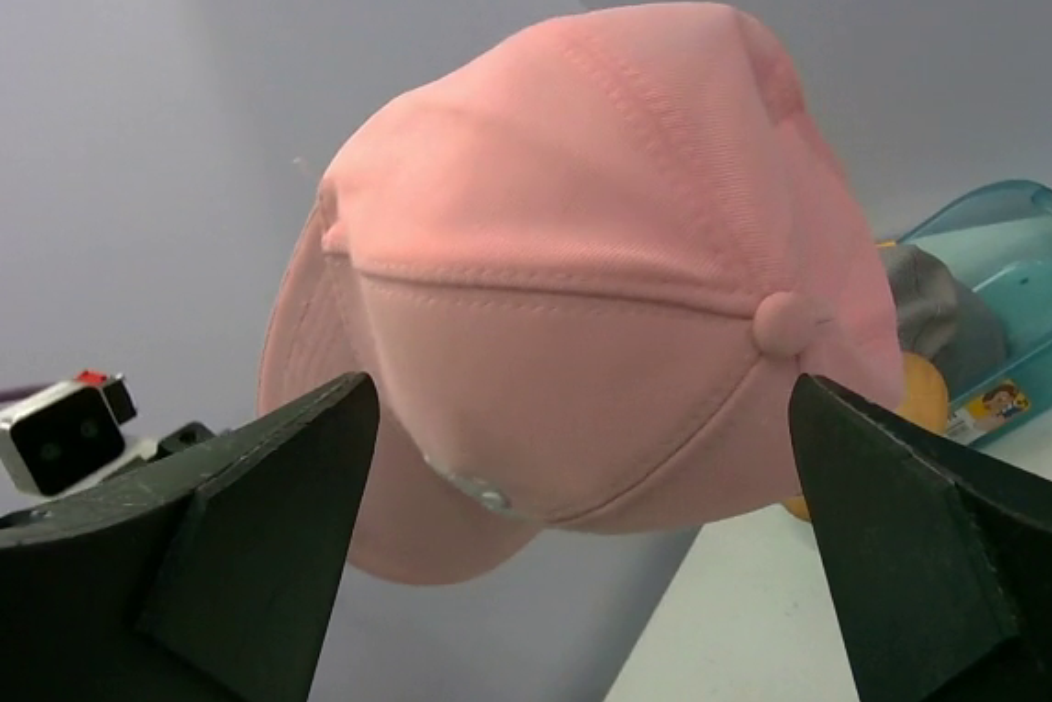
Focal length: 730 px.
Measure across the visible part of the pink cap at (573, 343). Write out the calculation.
True size ≈ 13.3 cm
Edge pixels: (479, 60), (636, 530)
Size in the image = √((636 - 479)² + (530 - 60)²) = 496 px
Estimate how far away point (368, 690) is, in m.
0.717
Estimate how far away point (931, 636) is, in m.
0.087
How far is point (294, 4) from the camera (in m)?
0.735
